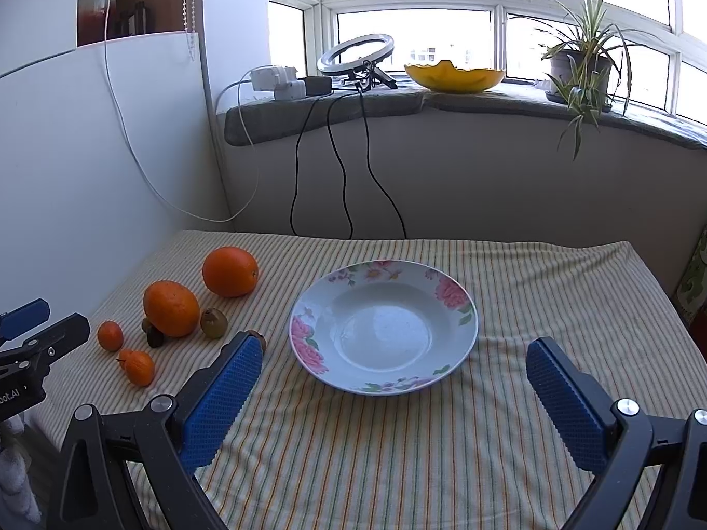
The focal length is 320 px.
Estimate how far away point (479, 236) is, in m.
0.635
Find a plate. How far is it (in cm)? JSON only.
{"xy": [307, 334], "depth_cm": 29.0}
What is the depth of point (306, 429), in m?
0.225
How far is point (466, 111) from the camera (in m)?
0.512
